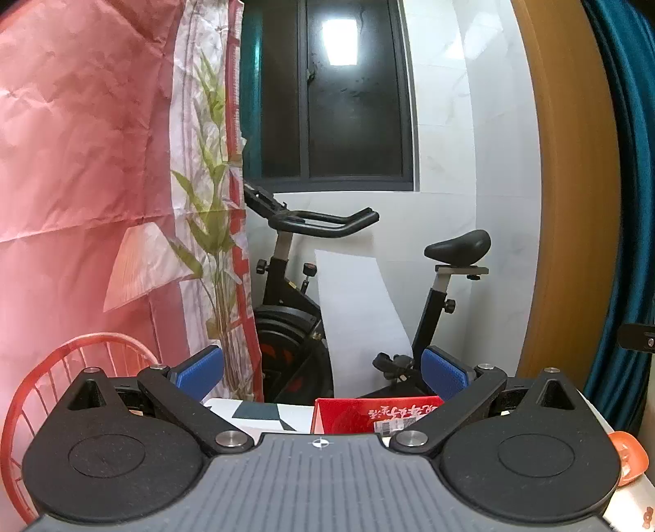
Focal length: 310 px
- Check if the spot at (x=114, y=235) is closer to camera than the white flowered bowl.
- not visible
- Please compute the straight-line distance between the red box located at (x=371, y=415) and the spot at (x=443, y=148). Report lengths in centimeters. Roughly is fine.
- 114 cm
